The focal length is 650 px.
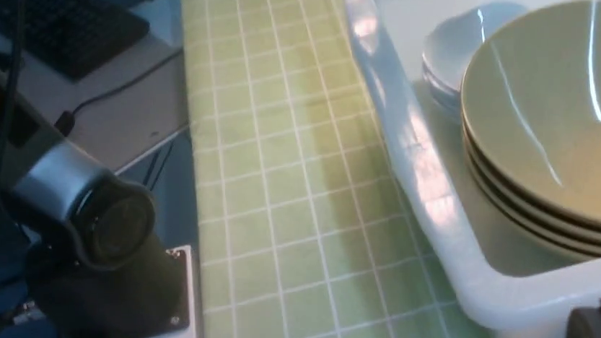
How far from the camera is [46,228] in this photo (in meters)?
0.445

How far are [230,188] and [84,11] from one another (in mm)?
596

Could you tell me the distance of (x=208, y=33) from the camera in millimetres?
836

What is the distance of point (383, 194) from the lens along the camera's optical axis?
592mm

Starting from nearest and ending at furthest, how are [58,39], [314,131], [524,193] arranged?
[524,193] < [314,131] < [58,39]

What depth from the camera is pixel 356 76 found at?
72.2cm

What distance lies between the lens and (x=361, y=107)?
68.4cm

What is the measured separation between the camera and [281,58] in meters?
0.773

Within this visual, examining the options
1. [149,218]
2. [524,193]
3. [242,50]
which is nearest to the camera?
[524,193]

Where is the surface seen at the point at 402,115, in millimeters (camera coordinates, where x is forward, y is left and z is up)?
(454, -71, 38)

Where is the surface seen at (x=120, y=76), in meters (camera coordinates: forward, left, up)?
(1.016, 0.264, 0.137)

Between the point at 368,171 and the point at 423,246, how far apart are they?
0.105m

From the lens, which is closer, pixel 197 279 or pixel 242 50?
pixel 197 279

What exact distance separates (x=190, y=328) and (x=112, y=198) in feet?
0.470

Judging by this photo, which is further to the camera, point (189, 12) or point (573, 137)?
point (189, 12)

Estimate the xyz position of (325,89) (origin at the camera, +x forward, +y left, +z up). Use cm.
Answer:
(71.5, -2.8, 8.7)

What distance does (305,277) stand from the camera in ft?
1.791

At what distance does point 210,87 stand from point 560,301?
0.515m

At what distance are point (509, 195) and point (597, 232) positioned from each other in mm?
60

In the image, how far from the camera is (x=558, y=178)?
48.1cm

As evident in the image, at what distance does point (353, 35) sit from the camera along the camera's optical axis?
535 mm

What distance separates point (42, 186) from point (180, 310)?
17.0 cm
